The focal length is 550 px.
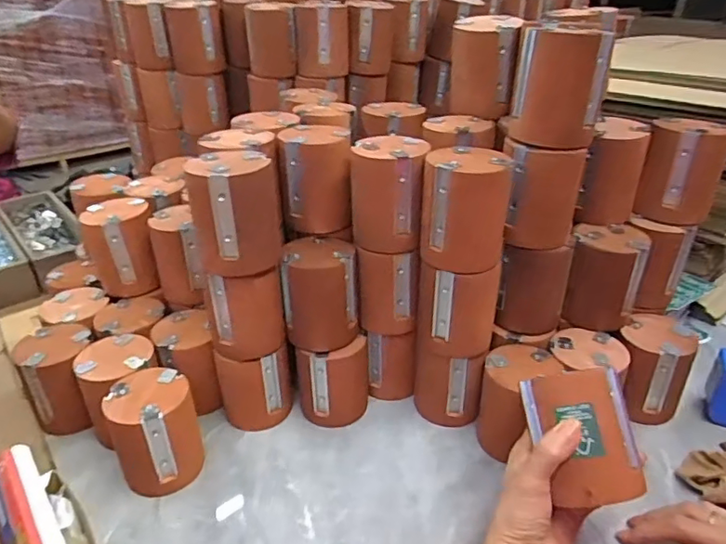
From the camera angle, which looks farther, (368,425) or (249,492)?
(368,425)

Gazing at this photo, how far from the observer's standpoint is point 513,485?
438 mm

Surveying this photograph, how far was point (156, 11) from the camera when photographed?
2.813ft

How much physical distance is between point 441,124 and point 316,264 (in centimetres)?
21.4

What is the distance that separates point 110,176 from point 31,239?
329 millimetres

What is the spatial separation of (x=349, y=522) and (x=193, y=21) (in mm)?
752

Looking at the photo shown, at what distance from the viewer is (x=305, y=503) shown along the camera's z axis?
1.753ft

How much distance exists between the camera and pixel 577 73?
0.49 meters

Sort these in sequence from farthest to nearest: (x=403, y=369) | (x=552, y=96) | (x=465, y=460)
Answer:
(x=403, y=369), (x=465, y=460), (x=552, y=96)

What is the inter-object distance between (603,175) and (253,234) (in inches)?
14.64

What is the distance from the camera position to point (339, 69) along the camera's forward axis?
33.62 inches

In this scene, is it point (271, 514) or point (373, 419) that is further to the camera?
point (373, 419)

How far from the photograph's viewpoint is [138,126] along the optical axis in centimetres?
100.6

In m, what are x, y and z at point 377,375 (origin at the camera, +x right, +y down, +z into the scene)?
(0.018, 0.123, 0.649)

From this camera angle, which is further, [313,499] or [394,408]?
[394,408]

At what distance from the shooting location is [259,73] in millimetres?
871

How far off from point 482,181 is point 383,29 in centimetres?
50.7

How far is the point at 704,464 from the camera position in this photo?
1.774ft

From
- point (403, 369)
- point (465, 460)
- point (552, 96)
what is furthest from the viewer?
point (403, 369)

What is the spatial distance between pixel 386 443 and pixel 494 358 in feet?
0.50

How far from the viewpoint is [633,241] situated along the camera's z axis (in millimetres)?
568

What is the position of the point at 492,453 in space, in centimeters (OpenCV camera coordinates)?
(13.7, 19.3, 58.2)

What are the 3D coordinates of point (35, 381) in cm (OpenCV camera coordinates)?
(-35.1, 11.7, 58.7)
